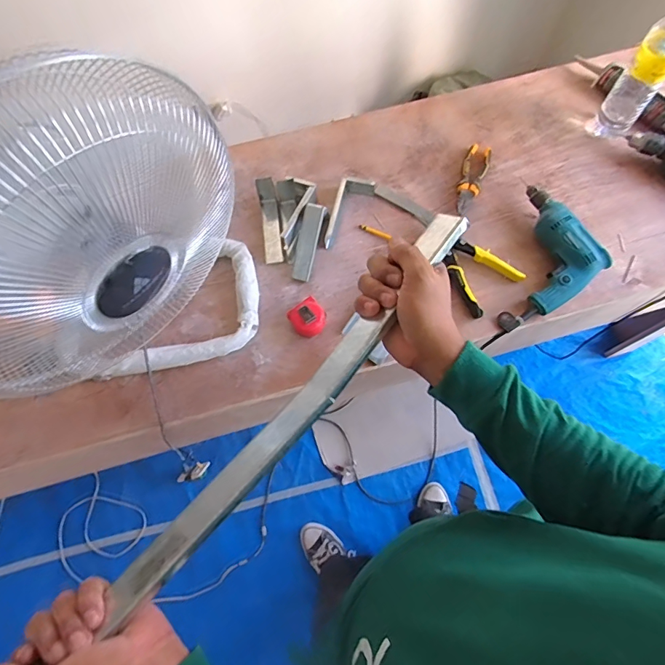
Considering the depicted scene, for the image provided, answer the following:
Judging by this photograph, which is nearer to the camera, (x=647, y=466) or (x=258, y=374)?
(x=647, y=466)

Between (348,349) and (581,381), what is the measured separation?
1.31m

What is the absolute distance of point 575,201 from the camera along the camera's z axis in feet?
2.89

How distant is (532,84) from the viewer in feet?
3.15

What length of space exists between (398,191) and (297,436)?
2.198 feet

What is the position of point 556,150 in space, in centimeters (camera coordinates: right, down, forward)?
(47.5, -38.7, 90.1)

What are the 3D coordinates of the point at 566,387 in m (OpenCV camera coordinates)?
(0.797, 0.187, 1.448)

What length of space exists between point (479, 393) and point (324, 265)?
0.53 metres

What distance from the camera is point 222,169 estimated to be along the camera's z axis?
55.5 cm

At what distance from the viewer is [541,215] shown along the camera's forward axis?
82.7cm

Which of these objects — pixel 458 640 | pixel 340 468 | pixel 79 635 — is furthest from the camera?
pixel 340 468

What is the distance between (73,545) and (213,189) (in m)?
1.31

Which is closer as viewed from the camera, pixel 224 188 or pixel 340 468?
pixel 224 188

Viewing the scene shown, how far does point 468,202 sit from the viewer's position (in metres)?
0.88

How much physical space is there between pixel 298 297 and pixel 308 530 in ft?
2.66

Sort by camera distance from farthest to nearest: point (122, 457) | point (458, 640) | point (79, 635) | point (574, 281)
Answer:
1. point (122, 457)
2. point (574, 281)
3. point (79, 635)
4. point (458, 640)

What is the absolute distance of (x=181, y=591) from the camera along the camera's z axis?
1213 millimetres

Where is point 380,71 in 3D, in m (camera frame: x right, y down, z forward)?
(0.187, -1.023, 1.666)

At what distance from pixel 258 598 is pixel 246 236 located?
1.07 m

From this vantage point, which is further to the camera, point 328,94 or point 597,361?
point 328,94

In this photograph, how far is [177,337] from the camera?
818 mm

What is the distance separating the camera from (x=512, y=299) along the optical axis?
813 millimetres

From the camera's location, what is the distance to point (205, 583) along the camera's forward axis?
1247 mm
